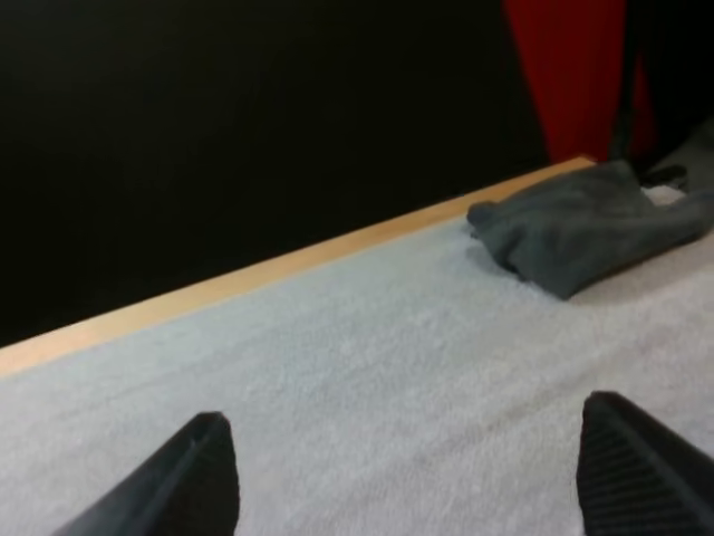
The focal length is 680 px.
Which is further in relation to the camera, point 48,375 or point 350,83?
point 350,83

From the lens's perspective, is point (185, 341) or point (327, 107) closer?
point (185, 341)

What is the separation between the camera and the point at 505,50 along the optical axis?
0.821 meters

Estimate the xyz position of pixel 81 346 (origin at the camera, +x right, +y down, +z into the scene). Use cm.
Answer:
(-21.8, 5.1, 51.9)

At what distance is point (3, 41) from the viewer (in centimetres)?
61.7

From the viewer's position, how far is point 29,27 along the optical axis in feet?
2.031

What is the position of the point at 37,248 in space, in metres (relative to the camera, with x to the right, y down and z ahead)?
(-0.348, -0.032, 0.717)

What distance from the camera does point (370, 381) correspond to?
461mm

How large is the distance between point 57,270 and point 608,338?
1.846 feet

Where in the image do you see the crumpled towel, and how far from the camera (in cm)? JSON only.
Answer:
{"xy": [580, 223], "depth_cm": 52.1}

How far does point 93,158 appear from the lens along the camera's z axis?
0.692 meters

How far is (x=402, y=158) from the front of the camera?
2.704 feet

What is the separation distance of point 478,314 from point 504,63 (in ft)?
1.425

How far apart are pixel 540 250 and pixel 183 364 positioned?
0.919ft

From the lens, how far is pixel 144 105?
0.686 m

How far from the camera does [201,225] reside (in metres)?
0.761

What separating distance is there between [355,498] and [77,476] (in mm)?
167
